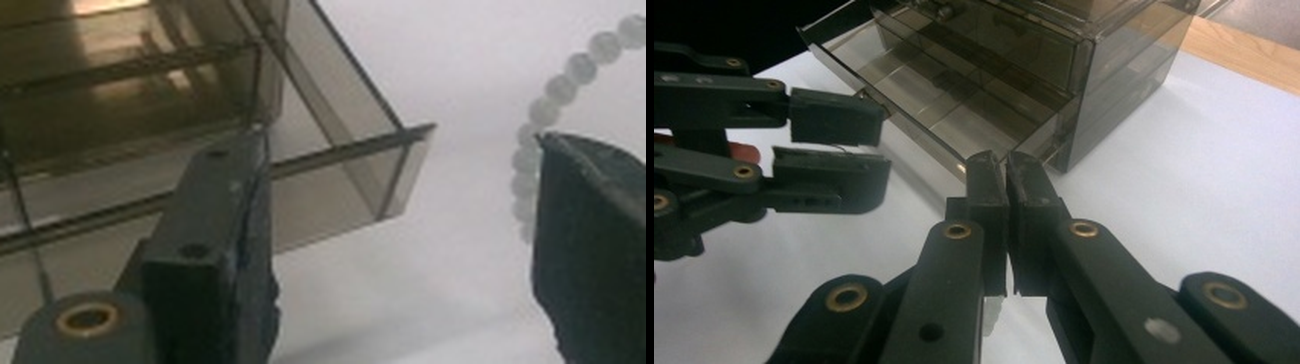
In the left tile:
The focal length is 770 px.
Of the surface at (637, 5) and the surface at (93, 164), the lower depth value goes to the surface at (93, 164).
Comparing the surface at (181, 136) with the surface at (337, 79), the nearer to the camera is the surface at (337, 79).
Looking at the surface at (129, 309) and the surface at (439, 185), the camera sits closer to the surface at (129, 309).
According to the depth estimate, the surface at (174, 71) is 20.4cm from the camera.
